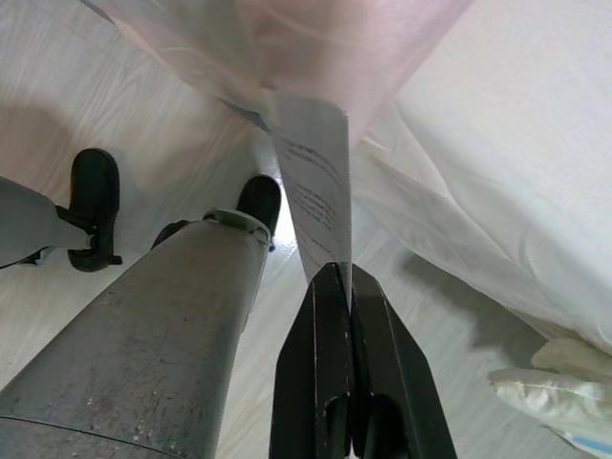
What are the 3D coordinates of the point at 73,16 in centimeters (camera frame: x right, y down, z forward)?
(-33.5, -29.7, 55.4)

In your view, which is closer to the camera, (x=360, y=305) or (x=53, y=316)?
(x=360, y=305)

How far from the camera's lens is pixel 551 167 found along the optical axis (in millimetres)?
217

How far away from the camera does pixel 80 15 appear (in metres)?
0.554

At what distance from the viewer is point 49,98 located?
58.5 cm

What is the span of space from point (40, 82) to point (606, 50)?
2.249ft

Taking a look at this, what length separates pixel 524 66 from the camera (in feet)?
0.656

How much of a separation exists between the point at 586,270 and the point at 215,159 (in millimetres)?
517

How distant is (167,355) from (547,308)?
1.090ft

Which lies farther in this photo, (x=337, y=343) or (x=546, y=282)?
(x=546, y=282)

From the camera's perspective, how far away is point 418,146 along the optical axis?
0.218m

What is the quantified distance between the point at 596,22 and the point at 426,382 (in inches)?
8.88

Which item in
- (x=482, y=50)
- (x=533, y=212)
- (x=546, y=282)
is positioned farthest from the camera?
(x=546, y=282)

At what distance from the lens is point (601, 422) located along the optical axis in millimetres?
336

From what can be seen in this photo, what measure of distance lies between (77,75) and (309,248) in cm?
60.9

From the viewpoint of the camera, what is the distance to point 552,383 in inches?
14.92

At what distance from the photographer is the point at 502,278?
335 mm

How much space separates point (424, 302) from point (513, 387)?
0.321 meters

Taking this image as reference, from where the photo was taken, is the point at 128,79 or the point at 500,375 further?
the point at 128,79

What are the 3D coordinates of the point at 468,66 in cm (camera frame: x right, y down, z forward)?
(8.3, -8.0, 19.5)

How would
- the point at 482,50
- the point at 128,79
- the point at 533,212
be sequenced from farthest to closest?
the point at 128,79 → the point at 533,212 → the point at 482,50

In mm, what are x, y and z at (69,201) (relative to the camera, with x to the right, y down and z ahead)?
(-377, -33, 611)

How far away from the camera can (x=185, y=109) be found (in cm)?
60.0
